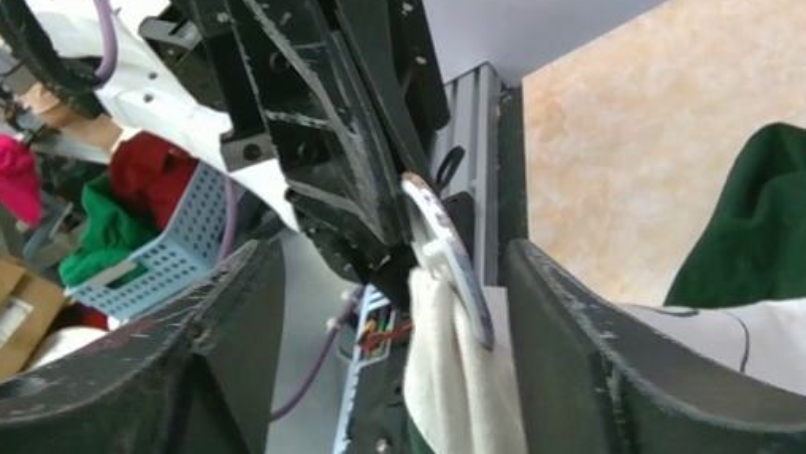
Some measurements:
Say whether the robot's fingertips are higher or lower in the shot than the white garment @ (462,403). Higher
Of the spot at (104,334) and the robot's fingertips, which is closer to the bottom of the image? The spot at (104,334)
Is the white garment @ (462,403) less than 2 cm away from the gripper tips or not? Nope
